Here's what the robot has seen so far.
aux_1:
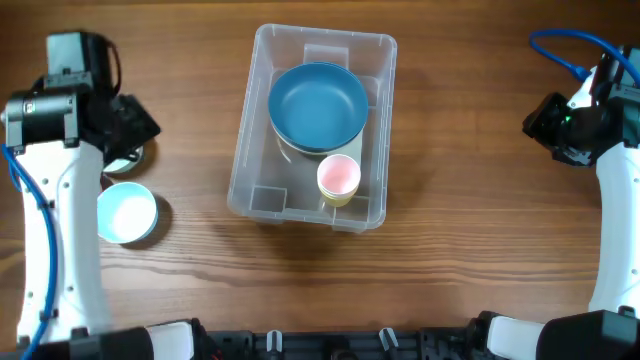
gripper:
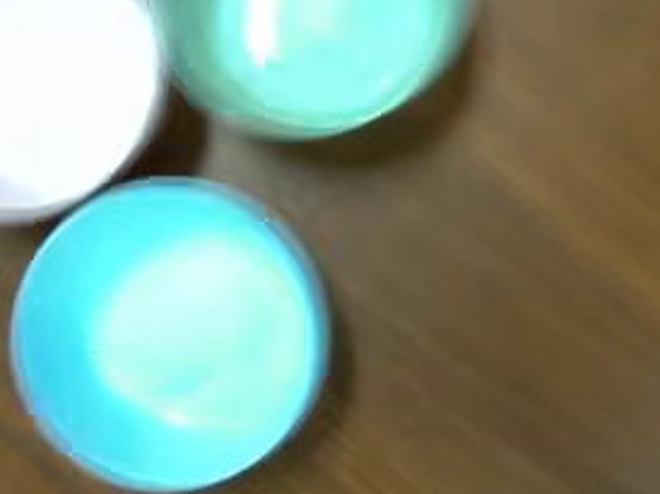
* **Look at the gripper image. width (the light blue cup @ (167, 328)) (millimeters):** 132
